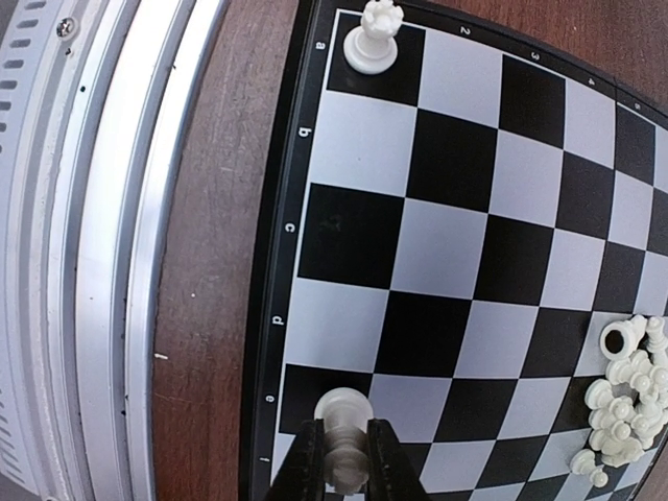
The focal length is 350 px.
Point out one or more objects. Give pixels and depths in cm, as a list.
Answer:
- aluminium rail [95, 210]: 12.3 cm

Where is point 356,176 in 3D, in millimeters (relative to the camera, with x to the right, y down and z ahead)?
(6, -23, 114)

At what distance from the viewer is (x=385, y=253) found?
11.7 centimetres

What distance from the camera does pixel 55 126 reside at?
0.12 metres

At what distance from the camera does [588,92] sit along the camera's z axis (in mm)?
116

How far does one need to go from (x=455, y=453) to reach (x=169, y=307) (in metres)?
0.14

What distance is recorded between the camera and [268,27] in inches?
4.73

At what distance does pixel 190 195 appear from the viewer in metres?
0.13

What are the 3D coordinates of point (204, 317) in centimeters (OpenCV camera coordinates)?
(-5.4, 2.8, 13.3)

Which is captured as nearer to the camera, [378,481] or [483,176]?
[378,481]

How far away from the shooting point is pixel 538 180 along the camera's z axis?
11.8 centimetres

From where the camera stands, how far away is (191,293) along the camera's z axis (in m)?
0.13

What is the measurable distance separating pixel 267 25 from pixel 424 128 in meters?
0.07

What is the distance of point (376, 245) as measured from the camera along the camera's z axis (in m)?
0.12

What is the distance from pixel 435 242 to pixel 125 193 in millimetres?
121

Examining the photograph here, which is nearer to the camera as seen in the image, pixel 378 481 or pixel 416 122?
pixel 378 481

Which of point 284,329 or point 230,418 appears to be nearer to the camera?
point 284,329

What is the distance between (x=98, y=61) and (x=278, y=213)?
0.11 m
